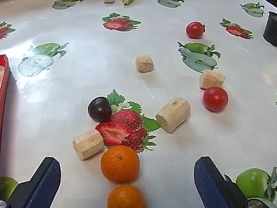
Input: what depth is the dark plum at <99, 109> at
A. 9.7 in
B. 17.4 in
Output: A
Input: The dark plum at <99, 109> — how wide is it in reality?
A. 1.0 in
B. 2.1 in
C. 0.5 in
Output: A
